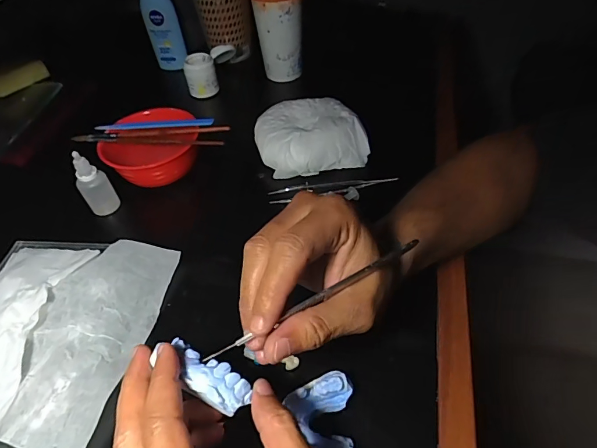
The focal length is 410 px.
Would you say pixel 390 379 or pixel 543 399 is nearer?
pixel 390 379

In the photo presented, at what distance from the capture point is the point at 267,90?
695 mm

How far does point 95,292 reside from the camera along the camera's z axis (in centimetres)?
35.8

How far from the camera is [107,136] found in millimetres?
453

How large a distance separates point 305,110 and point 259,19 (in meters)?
0.163

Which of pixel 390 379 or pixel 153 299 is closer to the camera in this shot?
pixel 390 379

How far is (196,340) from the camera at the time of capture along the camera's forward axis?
1.133ft

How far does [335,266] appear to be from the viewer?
9.51 inches

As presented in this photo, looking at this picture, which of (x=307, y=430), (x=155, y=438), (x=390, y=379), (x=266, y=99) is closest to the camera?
(x=155, y=438)

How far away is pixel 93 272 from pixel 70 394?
10.5cm

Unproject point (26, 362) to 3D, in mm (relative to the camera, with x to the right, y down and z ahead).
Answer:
(-215, 109, 321)

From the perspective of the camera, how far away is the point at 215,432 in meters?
0.235

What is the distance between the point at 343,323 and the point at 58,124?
0.639 meters

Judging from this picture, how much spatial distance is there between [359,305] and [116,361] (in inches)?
8.39

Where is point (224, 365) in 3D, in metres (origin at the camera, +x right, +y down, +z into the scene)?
(-0.042, 0.079, 0.227)

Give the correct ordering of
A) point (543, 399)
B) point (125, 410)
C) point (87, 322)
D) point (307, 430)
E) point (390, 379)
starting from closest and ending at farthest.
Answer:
point (125, 410), point (307, 430), point (390, 379), point (87, 322), point (543, 399)

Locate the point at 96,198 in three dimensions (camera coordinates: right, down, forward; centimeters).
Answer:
(-22.1, -2.8, 44.3)

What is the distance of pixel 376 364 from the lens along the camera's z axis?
30.8 centimetres

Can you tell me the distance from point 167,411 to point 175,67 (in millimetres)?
601

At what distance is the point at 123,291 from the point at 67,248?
3.79 inches

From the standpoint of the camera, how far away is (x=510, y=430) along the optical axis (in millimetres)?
536

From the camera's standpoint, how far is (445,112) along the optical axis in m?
0.839

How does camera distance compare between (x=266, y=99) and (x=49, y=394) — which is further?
(x=266, y=99)
